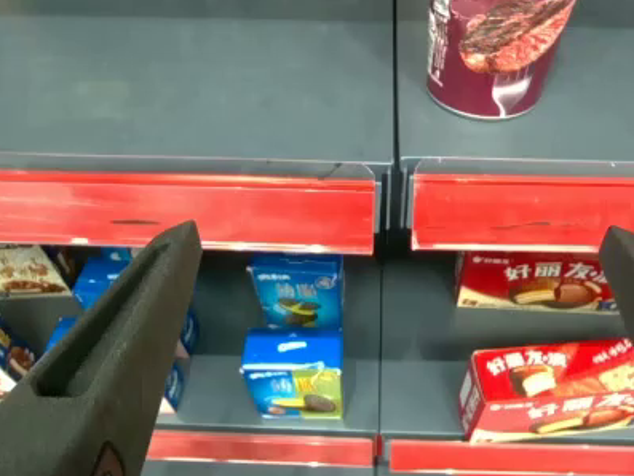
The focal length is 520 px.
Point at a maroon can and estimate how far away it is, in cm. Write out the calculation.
Pixel: (499, 8)
Opposite edges: (430, 44), (556, 44)
Span in pixels = 556 − 430 = 126 px
True span ≈ 6.1 cm
Distance = focal length × true span ÷ span in pixels = 520 × 6.1 ÷ 126 = 25.2 cm
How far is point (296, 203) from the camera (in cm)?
27.0
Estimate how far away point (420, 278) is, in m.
0.674
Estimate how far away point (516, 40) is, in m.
0.244
